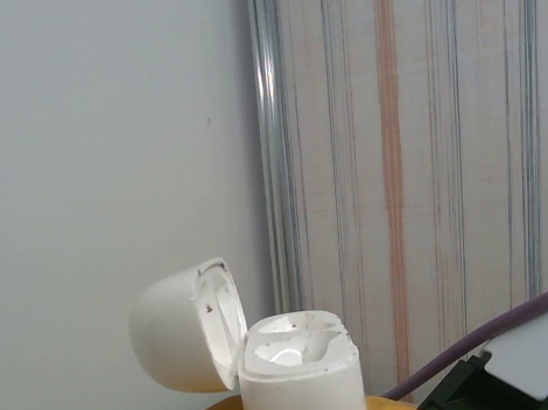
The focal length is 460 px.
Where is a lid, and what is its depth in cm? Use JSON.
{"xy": [188, 322], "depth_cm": 7.2}
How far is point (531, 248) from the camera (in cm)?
70.5
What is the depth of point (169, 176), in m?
0.800
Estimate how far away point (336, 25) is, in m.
0.833
